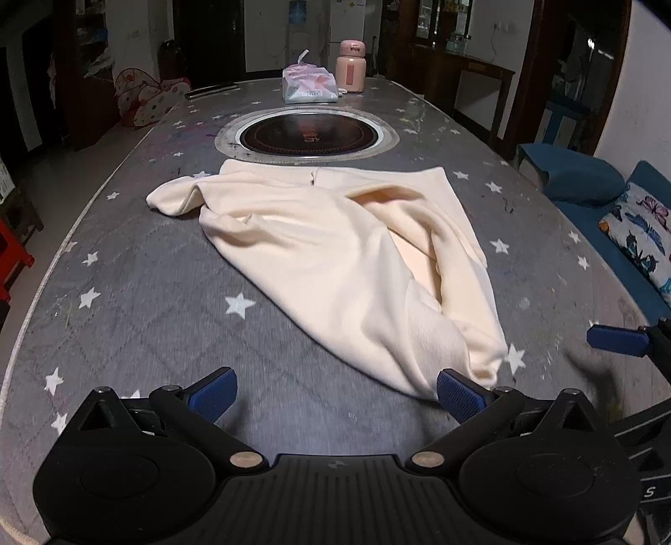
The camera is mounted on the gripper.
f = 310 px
The spot at (337, 327) or the spot at (385, 89): which one is farther away from the camera?
spot at (385, 89)

The spot at (222, 97) or the spot at (301, 173): which one is farther away from the camera?
spot at (222, 97)

The spot at (409, 38) or the spot at (108, 361): which one is farther away from the camera?
spot at (409, 38)

How far do you reckon the spot at (337, 327) is from the spot at (108, 361)? (in inches) Digits only.
7.0

What's the distance to the spot at (352, 55) from the camera position? (in inches) Digits only.
24.5

Calculate the distance from the spot at (385, 89) to the spot at (352, 55). (in inches) Digits only.
7.3

